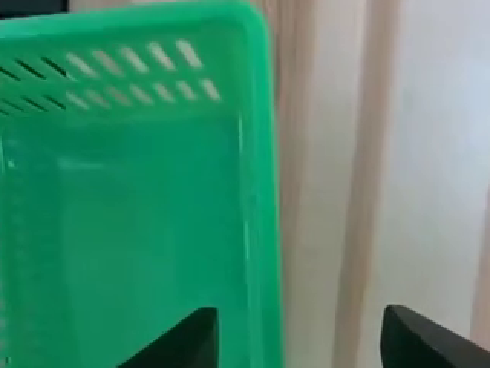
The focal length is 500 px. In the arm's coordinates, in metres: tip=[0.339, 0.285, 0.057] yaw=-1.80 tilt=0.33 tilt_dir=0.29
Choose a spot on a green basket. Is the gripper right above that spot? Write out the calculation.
Green basket: at (51, 227)
Where the gripper would land: (311, 285)
Offset right in the image ≈ -0.092 m
Offset up in the image ≈ 0.019 m
Image right, in the arm's axes = (cos(yaw), sin(yaw)) = (cos(-1.80), sin(-1.80)) = (-0.227, -0.974)
Image up, in the arm's axes = (-sin(yaw), cos(yaw)) = (0.974, -0.227)
Move = offset right × image right + offset up × image up = -0.092 × (-0.227, -0.974) + 0.019 × (0.974, -0.227) = (0.039, 0.085) m
Goal = tip + move = (0.339, 0.285) + (0.039, 0.085) = (0.378, 0.370) m
Distance to move = √(0.039² + 0.085²) = 0.094 m
Lined up (within 0.02 m)? 0.094 ≥ 0.02, so no
